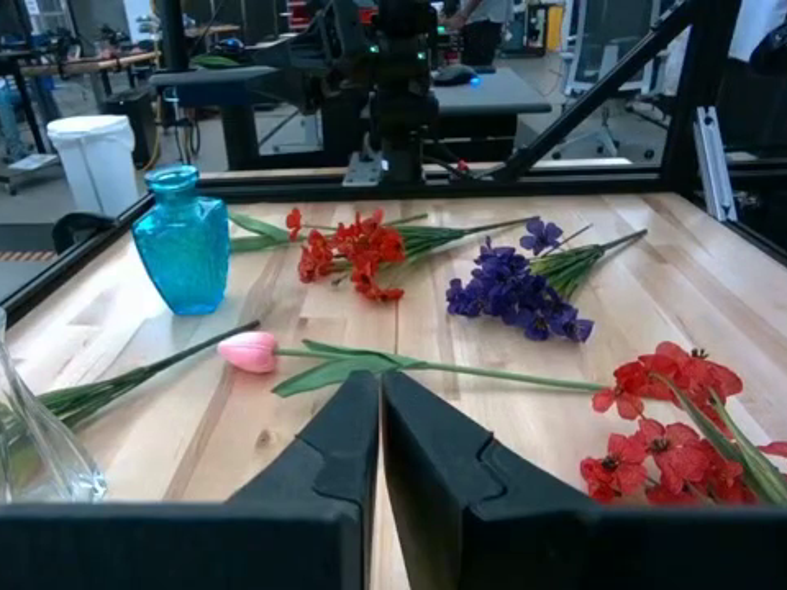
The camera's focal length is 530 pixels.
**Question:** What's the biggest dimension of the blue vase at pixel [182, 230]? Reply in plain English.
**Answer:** Measured end to end, the blue vase at pixel [182, 230] is approximately 130 millimetres.

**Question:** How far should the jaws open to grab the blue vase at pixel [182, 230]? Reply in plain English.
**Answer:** In reality, the blue vase at pixel [182, 230] is 80 millimetres wide.

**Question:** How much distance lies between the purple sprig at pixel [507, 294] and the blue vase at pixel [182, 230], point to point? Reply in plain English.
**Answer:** The estimated distance from the blue vase at pixel [182, 230] to the purple sprig at pixel [507, 294] is 270 millimetres.

